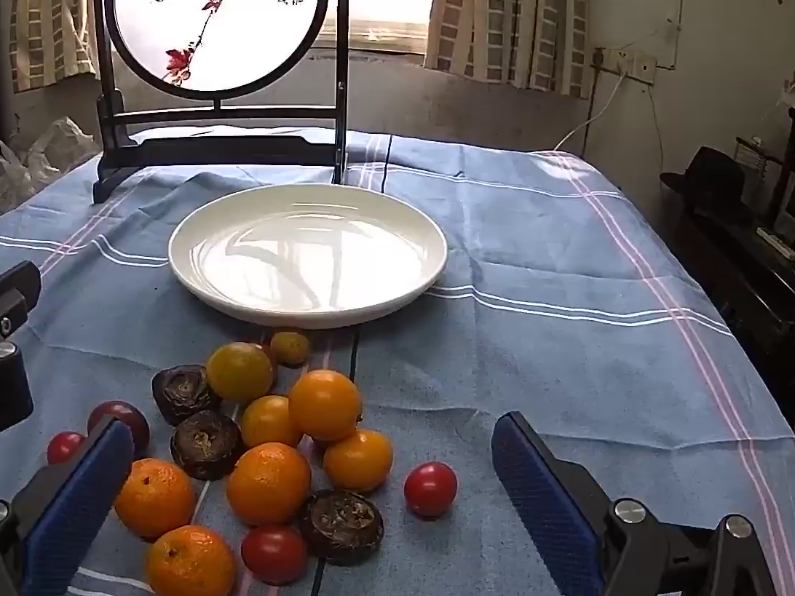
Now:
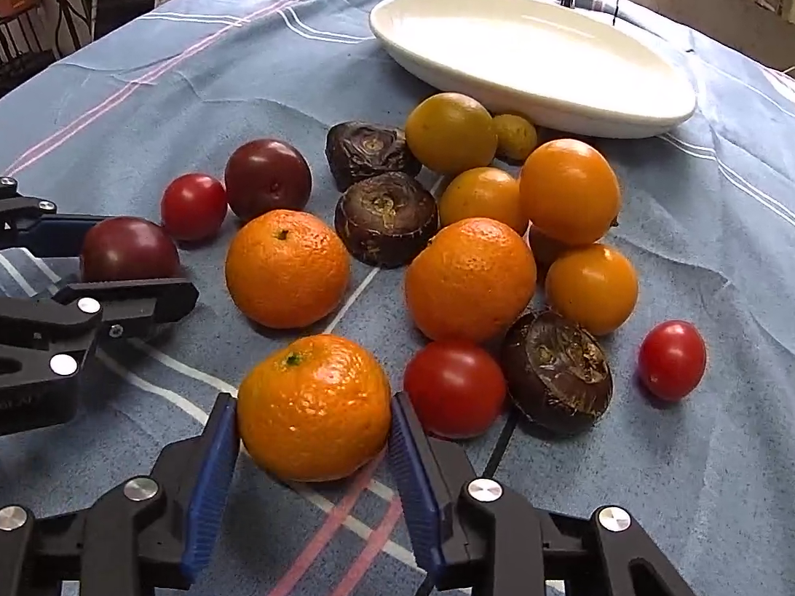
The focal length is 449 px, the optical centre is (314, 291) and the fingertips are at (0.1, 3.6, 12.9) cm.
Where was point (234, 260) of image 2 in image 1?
[122, 504]
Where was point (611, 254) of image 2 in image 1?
[366, 436]
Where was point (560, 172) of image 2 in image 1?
[314, 397]
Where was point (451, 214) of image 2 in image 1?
[247, 438]
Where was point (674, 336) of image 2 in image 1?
[427, 474]
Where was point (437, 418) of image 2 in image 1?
[267, 574]
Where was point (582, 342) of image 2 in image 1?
[352, 503]
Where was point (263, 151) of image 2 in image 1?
[110, 413]
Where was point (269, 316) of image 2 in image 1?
[151, 531]
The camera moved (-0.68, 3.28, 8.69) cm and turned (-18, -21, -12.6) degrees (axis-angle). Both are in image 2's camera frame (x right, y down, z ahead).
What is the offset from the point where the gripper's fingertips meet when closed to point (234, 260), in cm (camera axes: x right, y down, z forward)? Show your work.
Same point in image 1: (122, 504)
Lens distortion: too large to triangulate
Depth by eye ≈ 15.3 cm
Right of the camera = (x - centre x) · depth / focal length = (234 - 314) · 15.3 / 449 = -2.7 cm
Down from the camera = (y - centre y) · depth / focal length = (260 - 291) · 15.3 / 449 = -1.1 cm
From the fingertips = (right, down, depth) - fingertips = (-2.7, -1.1, 15.3) - (0.1, 3.6, 12.9) = (-2.8, -4.7, 2.4) cm
If I closed now, would that point be between the fingertips? no
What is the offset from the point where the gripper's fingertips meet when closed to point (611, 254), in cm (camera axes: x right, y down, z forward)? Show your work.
Same point in image 1: (366, 436)
Lens distortion: too large to triangulate
Depth by eye ≈ 13.5 cm
Right of the camera ≈ 10.6 cm
Down from the camera ≈ -1.3 cm
From the fingertips = (right, down, depth) - fingertips = (10.6, -1.3, 13.5) - (0.1, 3.6, 12.9) = (10.5, -4.9, 0.6) cm
If I closed now, would that point be between the fingertips? no
